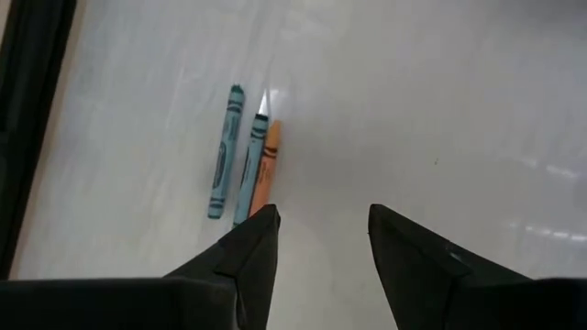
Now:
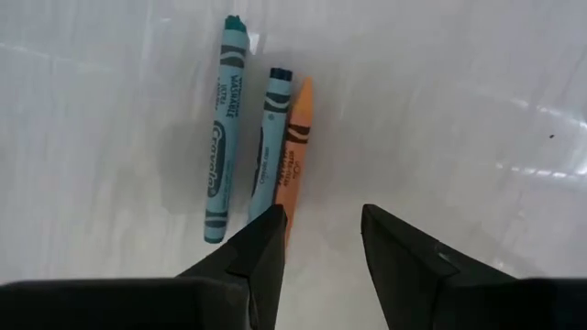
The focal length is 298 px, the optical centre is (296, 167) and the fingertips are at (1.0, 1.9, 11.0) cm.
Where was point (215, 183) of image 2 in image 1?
[217, 180]
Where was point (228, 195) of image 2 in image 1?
[226, 187]
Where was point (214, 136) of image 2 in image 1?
[220, 150]
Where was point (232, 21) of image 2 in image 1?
[235, 87]
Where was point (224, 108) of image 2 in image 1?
[227, 135]
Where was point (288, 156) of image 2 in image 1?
[262, 165]
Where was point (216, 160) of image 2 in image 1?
[219, 166]
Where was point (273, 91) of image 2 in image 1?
[256, 126]
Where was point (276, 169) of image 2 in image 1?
[255, 172]
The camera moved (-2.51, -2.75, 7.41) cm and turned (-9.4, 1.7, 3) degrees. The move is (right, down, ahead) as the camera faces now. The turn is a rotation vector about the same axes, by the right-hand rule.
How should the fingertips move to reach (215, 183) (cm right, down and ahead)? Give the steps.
Same point in image 1: (217, 180)
Lens distortion: small
Without the rotation = (217, 180) rotated by (9.4, -1.7, -3) degrees = (207, 135)
Parallax in y = 135 - 183 = -48 px
Pixels from centre = 135 - 167 = -32 px
Depth = (focal length × move down - pixels from centre × move ahead) / parallax = (298 × (-2.75) - (-32) × 7.41) / (-48) = (-819.5 - (-237.12)) / (-48) = -582.38 / (-48) = 12.1 cm
Right of the camera = (x - centre x) × depth / focal length = (215 - 296) × 12.1 / 298 = -3.3 cm
Down from the camera = (y - centre y) × depth / focal length = (183 - 167) × 12.1 / 298 = 0.6 cm
Offset = (right, down, depth) - fingertips = (-3.3, 0.6, 12.1) - (1.0, 1.9, 11.0) = (-4.3, -1.3, 1.1) cm
Is that point where the fingertips would close? maybe
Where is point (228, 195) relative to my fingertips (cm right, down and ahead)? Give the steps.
Same point in image 1: (226, 187)
Lens distortion: small
Without the rotation = (226, 187) rotated by (9.4, -1.7, -3) degrees = (216, 142)
Parallax in y = 142 - 195 = -53 px
Pixels from centre = 142 - 167 = -25 px
Depth = (focal length × move down - pixels from centre × move ahead) / parallax = (298 × (-2.75) - (-25) × 7.41) / (-53) = (-819.5 - (-185.25)) / (-53) = -634.25 / (-53) = 12.0 cm
Right of the camera = (x - centre x) × depth / focal length = (228 - 296) × 12.0 / 298 = -2.7 cm
Down from the camera = (y - centre y) × depth / focal length = (195 - 167) × 12.0 / 298 = 1.1 cm
Offset = (right, down, depth) - fingertips = (-2.7, 1.1, 12.0) - (1.0, 1.9, 11.0) = (-3.7, -0.8, 1.0) cm
Is that point where the fingertips would close? maybe
